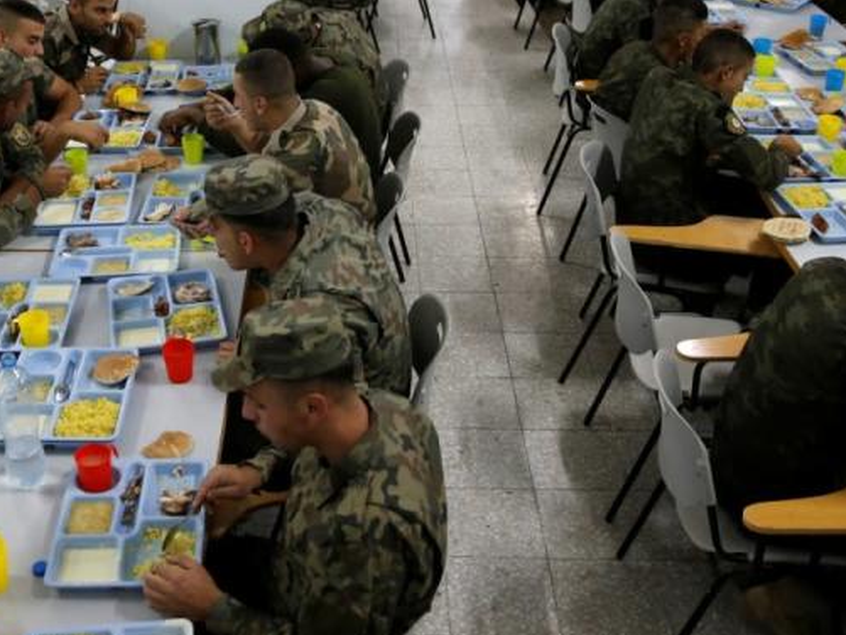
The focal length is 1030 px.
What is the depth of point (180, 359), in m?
3.301
